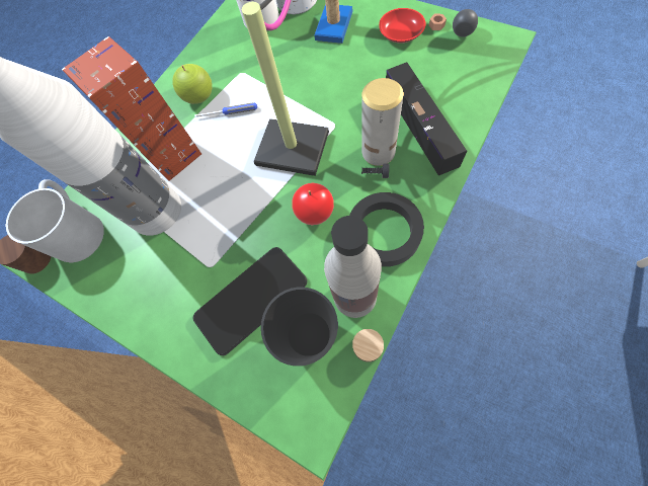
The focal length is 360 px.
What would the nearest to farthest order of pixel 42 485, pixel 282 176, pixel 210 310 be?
pixel 42 485, pixel 210 310, pixel 282 176

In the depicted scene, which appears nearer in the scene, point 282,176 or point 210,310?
point 210,310

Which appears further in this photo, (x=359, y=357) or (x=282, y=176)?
(x=282, y=176)

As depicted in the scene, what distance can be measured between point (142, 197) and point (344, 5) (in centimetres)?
52.9

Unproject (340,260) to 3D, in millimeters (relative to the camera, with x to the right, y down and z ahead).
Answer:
(15, 16, 328)

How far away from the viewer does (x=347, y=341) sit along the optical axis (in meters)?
0.49

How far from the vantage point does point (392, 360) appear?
1345mm

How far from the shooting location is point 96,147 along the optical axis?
0.41m

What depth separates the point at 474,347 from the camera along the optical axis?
1334mm

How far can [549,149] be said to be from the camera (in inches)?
62.87

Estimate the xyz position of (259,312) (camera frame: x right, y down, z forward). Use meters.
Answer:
(-0.090, 0.097, 0.508)

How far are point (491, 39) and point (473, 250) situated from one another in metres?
0.95

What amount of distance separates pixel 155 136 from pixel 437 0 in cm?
206.2

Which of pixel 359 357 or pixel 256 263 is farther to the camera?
pixel 256 263

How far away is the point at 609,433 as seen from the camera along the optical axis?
1.20 metres

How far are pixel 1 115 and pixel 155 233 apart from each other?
256 mm

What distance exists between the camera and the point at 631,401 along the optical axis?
4.018 feet

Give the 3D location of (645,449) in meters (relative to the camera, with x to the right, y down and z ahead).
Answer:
(1.035, 0.663, 1.173)

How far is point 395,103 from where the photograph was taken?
0.46 m

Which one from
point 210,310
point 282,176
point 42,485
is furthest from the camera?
point 282,176

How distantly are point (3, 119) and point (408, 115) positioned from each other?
0.51m

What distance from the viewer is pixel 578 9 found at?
1.87m

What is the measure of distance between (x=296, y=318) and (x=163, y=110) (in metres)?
0.35
